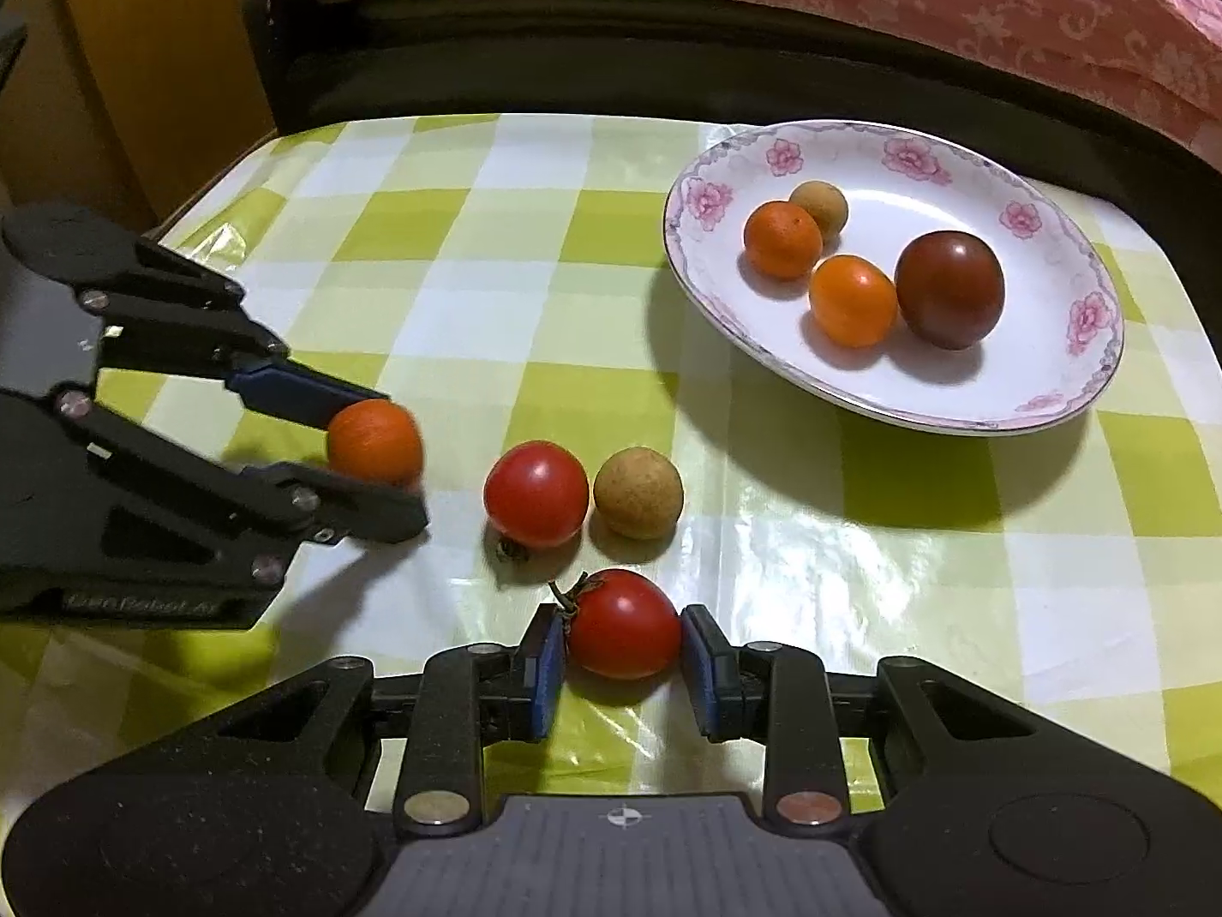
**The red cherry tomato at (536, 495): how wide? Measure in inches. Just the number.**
1.1

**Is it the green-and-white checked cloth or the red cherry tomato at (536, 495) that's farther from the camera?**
green-and-white checked cloth

